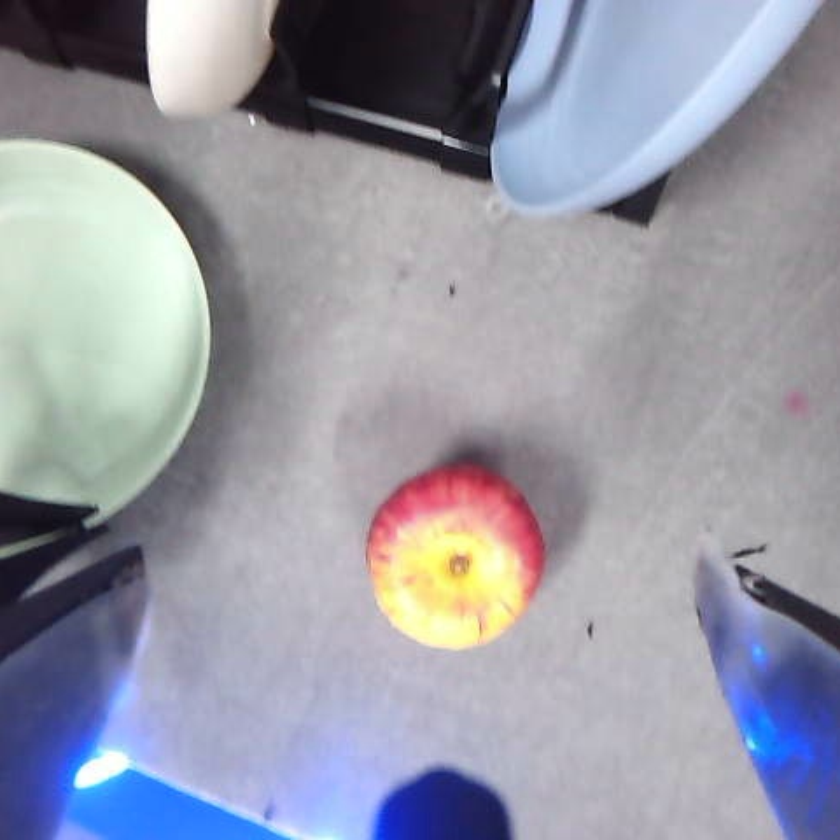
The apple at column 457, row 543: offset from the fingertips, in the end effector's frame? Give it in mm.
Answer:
11 millimeters right / 79 millimeters down / 143 millimeters forward.
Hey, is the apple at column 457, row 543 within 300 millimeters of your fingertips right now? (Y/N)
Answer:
Y.
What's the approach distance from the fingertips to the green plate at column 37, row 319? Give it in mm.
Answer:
About 263 millimeters.
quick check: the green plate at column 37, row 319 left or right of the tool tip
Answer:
Left.
